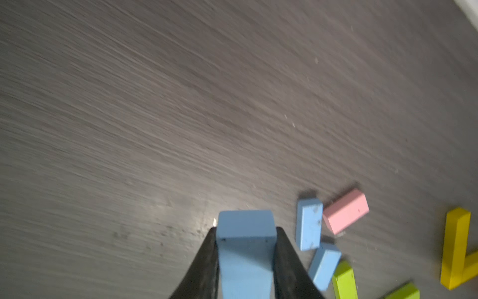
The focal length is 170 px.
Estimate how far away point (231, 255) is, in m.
0.079
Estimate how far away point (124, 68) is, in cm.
15.3
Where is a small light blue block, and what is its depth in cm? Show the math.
Location: (307, 226)
Edge pixels: (296, 223), (321, 225)
Size in the image = sqrt((321 - 296)^2 + (225 - 223)^2) = 25 px
Real size ≈ 3.2 cm
Depth = focal length * real size / size in the image = 170 * 3.2 / 25 = 21.8 cm
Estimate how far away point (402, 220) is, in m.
0.270
